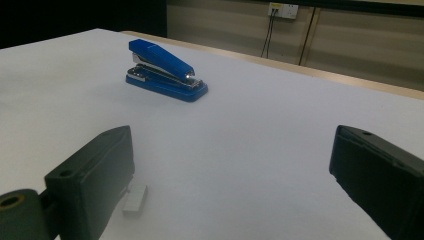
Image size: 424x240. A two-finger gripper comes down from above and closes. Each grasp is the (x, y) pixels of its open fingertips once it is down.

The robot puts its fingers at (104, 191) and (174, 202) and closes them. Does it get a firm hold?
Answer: Yes

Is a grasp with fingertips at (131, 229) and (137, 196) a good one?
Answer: No

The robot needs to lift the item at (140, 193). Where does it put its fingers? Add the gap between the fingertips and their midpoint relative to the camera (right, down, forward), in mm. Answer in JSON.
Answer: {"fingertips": [[115, 201], [158, 203]], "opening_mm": 35, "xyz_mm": [-60, 66, 172]}

